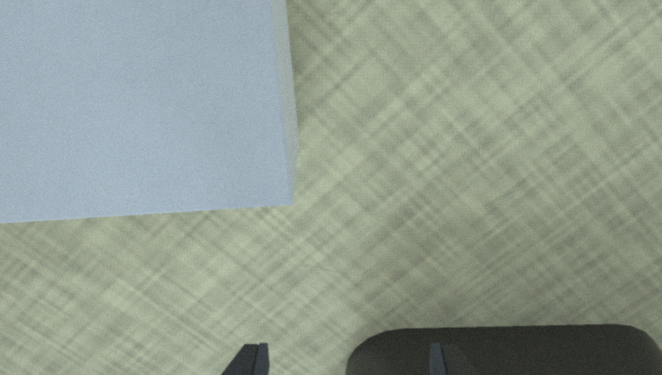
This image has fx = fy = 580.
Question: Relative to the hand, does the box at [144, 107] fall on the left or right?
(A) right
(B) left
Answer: B

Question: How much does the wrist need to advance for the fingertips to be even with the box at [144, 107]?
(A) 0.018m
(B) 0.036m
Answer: A

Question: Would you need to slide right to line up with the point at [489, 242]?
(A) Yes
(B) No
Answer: A

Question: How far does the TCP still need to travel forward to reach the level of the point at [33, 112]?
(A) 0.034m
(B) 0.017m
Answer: B

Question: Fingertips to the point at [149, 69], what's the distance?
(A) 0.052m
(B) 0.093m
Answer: B

